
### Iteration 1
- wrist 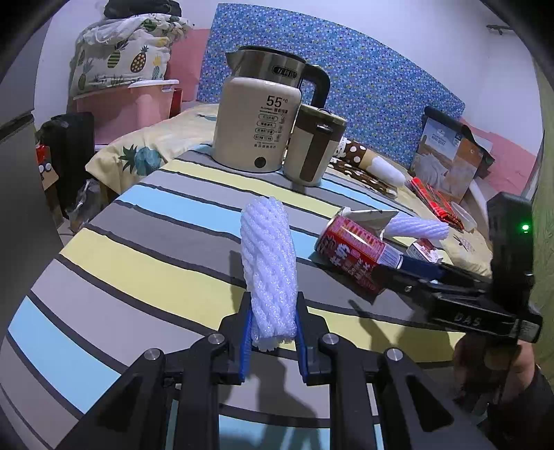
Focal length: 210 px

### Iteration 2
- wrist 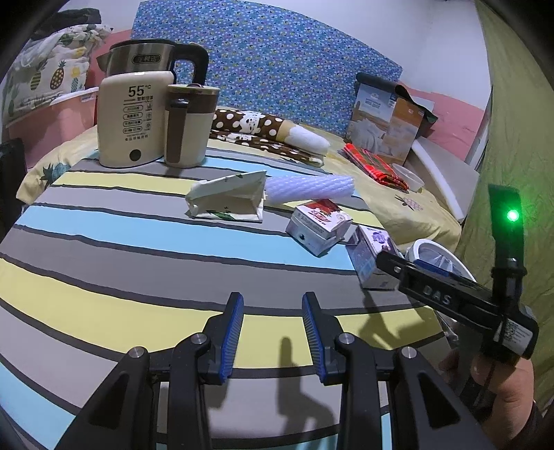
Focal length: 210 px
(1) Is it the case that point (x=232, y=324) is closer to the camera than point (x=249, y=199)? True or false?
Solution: True.
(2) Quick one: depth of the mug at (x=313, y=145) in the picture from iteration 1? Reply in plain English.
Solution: The distance between the lens and the mug at (x=313, y=145) in the picture from iteration 1 is 28.4 cm.
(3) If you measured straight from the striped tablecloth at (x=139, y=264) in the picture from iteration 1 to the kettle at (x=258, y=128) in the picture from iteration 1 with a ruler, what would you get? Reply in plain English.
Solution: From the striped tablecloth at (x=139, y=264) in the picture from iteration 1 to the kettle at (x=258, y=128) in the picture from iteration 1 it is 26.0 cm.
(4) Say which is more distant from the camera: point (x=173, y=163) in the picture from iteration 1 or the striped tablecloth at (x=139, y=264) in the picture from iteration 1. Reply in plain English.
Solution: Checking point (x=173, y=163) in the picture from iteration 1 against the striped tablecloth at (x=139, y=264) in the picture from iteration 1, the farther from the camera turns out to be point (x=173, y=163) in the picture from iteration 1.
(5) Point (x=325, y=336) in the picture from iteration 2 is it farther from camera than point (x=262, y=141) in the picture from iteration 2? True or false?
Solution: False.
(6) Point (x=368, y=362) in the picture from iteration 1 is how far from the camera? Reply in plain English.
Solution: Point (x=368, y=362) in the picture from iteration 1 sits 6.6 cm from the camera.
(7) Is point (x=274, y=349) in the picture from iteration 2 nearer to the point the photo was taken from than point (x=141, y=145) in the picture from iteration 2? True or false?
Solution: True.
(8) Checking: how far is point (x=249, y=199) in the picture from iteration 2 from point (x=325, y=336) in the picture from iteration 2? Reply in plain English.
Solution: Point (x=249, y=199) in the picture from iteration 2 and point (x=325, y=336) in the picture from iteration 2 are 19.9 cm apart.
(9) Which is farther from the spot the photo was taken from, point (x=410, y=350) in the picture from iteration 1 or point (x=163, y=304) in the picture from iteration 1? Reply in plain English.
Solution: Between point (x=410, y=350) in the picture from iteration 1 and point (x=163, y=304) in the picture from iteration 1, the more distant from the lens is point (x=410, y=350) in the picture from iteration 1.
